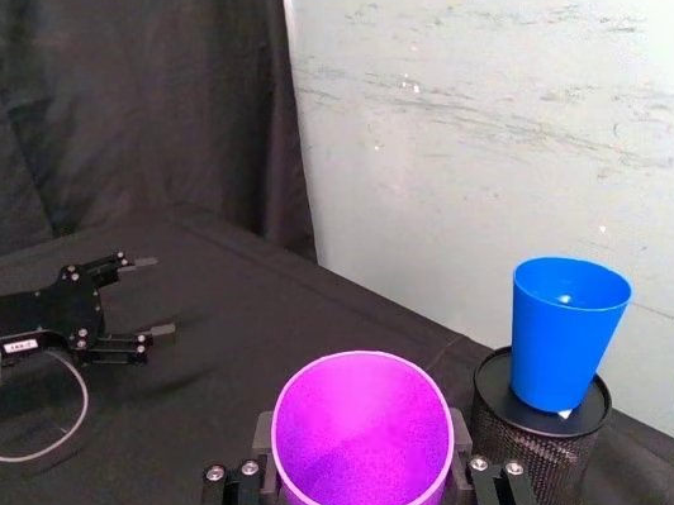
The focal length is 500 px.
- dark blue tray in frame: no
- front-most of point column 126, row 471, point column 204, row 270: point column 126, row 471
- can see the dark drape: yes
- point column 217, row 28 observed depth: 83.1 centimetres
